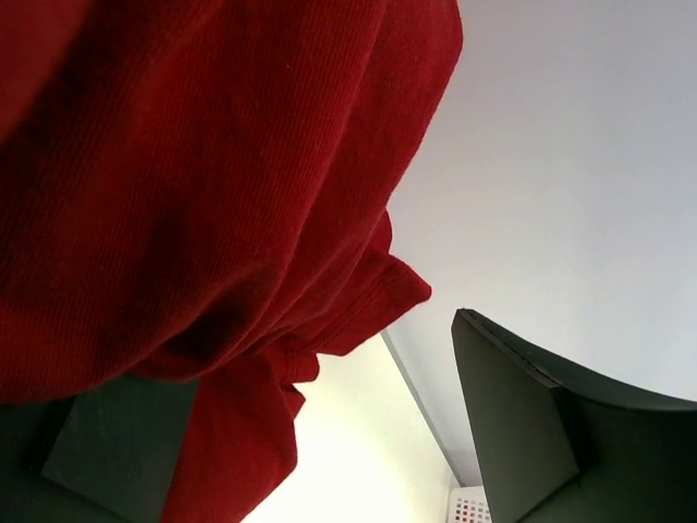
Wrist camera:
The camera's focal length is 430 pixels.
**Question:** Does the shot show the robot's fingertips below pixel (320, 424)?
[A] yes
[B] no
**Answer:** [B] no

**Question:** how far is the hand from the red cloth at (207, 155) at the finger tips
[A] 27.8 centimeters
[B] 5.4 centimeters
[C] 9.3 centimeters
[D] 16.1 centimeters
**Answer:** [C] 9.3 centimeters

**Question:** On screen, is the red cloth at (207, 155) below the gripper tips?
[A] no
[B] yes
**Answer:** [A] no

